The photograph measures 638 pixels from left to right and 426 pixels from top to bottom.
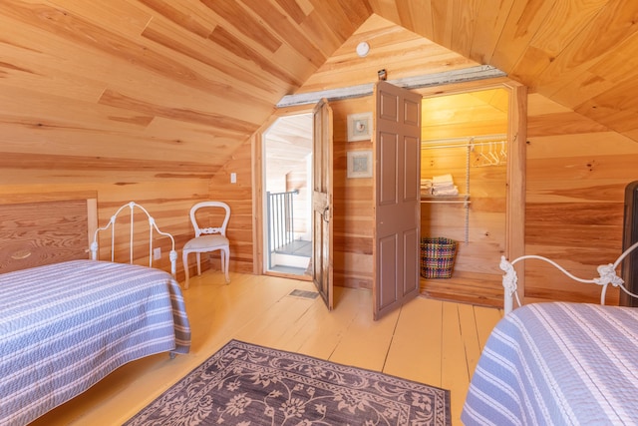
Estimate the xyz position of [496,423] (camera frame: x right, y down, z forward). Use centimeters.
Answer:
(61, 72, 108)

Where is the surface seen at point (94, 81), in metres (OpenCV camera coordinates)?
(-1.39, -0.81, 1.95)

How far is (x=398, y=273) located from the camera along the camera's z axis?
2.85 m

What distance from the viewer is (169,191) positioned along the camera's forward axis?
139 inches

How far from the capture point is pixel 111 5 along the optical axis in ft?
5.32

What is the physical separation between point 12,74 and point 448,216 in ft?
12.7

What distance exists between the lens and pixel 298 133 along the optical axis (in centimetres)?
477

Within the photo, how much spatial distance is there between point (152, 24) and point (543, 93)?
2839 mm

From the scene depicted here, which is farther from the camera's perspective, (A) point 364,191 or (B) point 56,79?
(A) point 364,191

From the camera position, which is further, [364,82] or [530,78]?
[364,82]

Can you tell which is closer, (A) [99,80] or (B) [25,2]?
(B) [25,2]

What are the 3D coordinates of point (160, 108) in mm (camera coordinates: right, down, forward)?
(-1249, -827, 2488)

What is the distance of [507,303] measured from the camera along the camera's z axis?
1465 mm

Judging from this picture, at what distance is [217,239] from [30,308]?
2.11 m

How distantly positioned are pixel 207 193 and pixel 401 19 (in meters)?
2.89

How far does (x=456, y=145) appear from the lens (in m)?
3.62

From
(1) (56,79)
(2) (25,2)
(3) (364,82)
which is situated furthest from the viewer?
(3) (364,82)

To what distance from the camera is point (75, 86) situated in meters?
1.90

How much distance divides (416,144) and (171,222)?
2.77m

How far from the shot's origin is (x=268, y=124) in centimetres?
367

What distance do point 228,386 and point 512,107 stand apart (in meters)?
2.97

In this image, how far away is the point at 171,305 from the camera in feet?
6.56

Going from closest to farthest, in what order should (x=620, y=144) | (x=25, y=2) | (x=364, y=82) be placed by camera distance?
(x=25, y=2)
(x=620, y=144)
(x=364, y=82)
